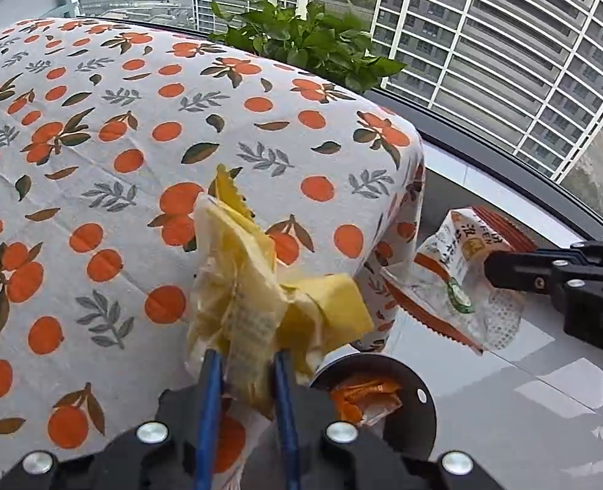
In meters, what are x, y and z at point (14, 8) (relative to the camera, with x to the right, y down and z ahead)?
(-0.808, -0.737, 0.709)

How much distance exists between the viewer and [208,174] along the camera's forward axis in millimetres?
228

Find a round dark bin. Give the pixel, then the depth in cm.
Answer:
(421,411), 54.8 cm

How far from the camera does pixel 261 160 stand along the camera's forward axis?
241 millimetres

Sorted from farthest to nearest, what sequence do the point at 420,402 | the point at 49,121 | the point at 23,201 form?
the point at 420,402
the point at 49,121
the point at 23,201

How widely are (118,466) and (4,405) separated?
13.5 centimetres

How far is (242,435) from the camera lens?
0.15 metres

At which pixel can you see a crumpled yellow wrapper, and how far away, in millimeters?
(264, 288), 115 millimeters

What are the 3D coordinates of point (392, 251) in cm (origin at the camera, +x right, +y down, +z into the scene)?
(9.9, 0.6, 40.5)

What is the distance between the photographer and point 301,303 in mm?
123

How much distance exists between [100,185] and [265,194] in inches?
4.18

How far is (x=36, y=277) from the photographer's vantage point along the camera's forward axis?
0.566 ft

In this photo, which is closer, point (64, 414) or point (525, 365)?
point (64, 414)

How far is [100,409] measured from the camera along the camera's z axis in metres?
0.14

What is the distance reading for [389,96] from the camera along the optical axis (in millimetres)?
1049

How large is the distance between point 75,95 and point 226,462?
0.994 ft

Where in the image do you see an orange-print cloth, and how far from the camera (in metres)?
[0, 214], 0.191 metres

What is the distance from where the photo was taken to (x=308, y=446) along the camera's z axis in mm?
76

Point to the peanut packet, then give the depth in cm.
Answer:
[461,282], 17.4 cm

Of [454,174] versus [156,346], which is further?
[454,174]

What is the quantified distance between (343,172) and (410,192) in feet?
0.39
